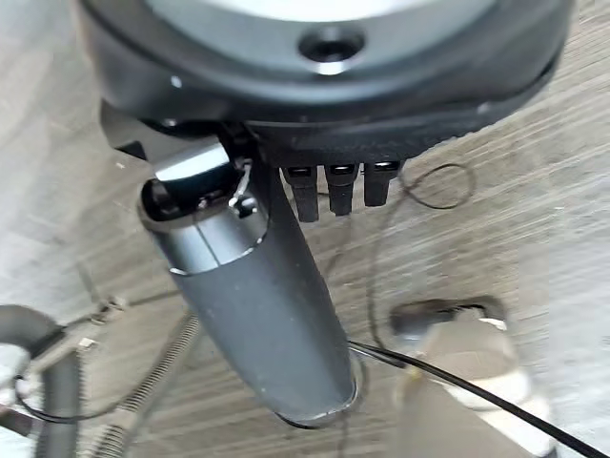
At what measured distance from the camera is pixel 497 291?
0.520m

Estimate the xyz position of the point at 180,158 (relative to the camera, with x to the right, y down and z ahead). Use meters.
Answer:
(-0.027, -0.018, 0.064)

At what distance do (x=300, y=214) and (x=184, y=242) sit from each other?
84 mm

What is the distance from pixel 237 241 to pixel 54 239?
1.116m

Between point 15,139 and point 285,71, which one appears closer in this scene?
point 285,71

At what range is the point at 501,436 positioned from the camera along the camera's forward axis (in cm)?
19.3

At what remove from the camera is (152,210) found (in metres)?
0.069

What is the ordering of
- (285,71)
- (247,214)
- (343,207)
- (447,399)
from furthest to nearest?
(447,399)
(343,207)
(247,214)
(285,71)

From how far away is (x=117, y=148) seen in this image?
0.217 feet

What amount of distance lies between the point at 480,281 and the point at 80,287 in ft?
3.428

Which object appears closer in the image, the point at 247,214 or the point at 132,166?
the point at 247,214

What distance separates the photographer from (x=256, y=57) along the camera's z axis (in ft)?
0.152

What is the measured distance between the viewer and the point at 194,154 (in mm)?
63

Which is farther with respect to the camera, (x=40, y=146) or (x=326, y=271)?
(x=40, y=146)

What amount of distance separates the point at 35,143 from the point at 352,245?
1066 mm

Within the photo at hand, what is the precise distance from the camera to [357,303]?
60.2cm

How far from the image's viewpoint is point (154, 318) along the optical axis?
761 mm

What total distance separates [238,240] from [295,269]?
0.021 m

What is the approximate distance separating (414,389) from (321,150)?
0.911 ft

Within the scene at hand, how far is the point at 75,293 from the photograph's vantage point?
85.8 cm

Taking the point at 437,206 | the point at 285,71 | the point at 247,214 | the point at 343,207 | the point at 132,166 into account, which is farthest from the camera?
the point at 132,166

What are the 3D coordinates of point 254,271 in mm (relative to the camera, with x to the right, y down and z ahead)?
(-13, 8, 73)

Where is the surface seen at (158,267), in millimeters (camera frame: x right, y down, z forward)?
(-384, 73, 758)
